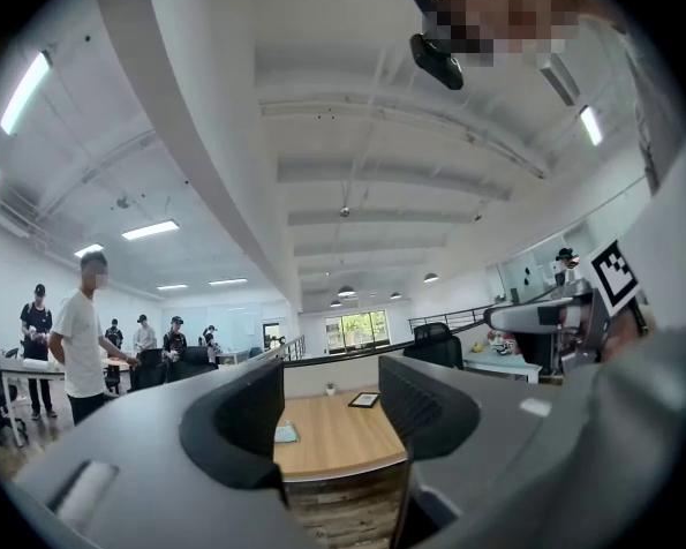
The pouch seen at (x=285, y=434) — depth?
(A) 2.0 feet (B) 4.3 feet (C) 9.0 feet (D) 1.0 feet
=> A
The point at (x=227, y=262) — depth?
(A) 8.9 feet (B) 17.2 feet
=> B
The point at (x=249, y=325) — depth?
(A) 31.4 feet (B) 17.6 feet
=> B
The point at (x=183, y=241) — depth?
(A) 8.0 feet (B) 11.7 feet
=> B
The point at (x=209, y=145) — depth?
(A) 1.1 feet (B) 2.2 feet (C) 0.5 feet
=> B
